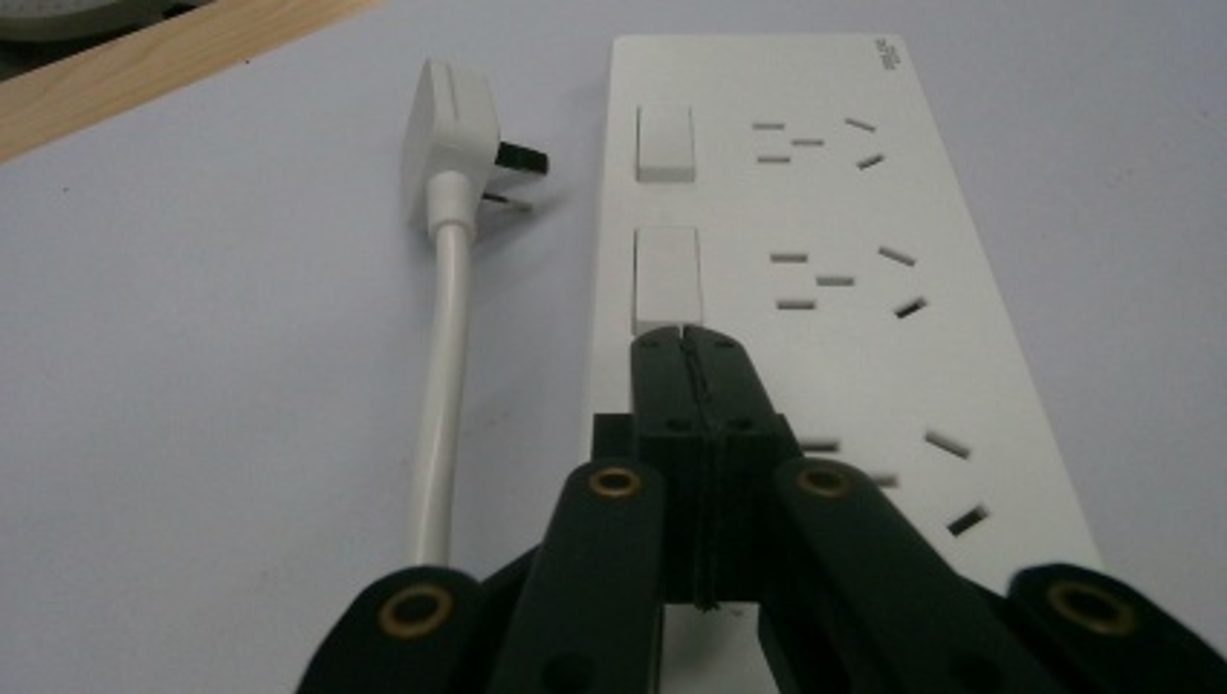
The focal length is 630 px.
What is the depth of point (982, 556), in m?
0.101
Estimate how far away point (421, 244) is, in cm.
17.4
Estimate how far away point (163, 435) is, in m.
0.145
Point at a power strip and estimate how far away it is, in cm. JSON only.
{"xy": [791, 238], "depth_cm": 13.9}
